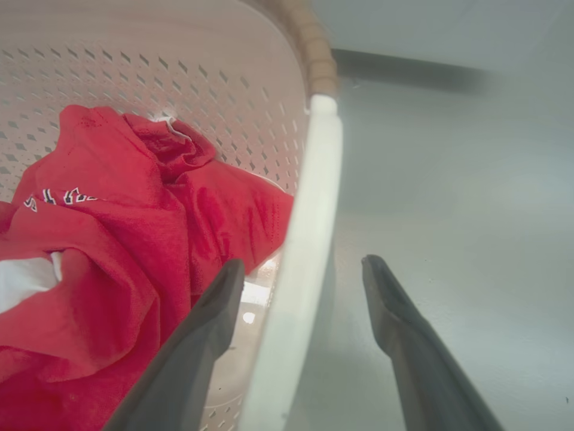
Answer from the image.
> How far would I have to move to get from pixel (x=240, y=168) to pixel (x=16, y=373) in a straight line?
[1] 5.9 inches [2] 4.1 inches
1
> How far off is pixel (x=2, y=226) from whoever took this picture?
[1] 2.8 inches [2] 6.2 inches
2
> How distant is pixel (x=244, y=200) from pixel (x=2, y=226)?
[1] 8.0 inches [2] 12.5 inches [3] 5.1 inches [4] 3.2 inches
3
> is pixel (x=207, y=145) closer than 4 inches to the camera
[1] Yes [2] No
2
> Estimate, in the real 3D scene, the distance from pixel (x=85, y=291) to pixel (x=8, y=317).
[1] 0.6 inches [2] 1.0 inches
2
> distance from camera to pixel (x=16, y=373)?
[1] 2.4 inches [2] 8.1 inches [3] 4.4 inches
3
